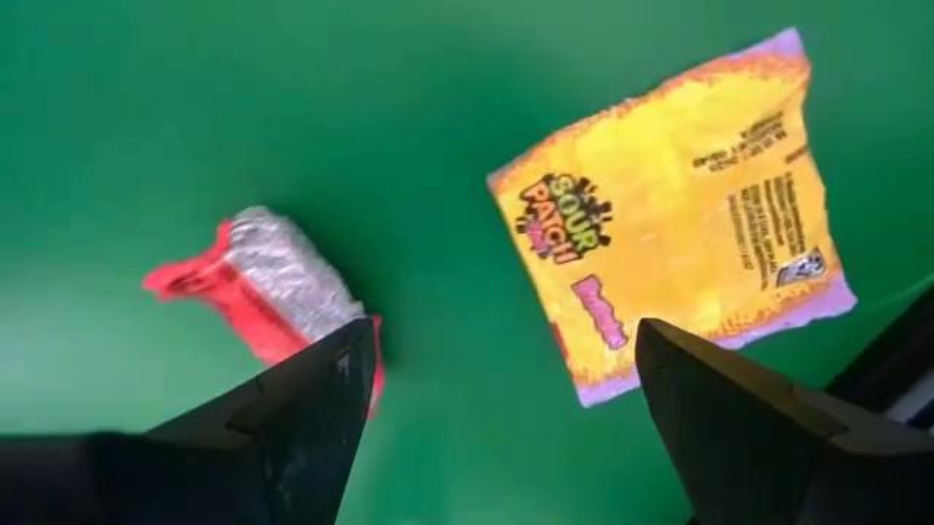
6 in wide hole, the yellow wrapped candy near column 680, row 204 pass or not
Yes.
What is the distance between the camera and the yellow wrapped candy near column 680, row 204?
119 mm or so.
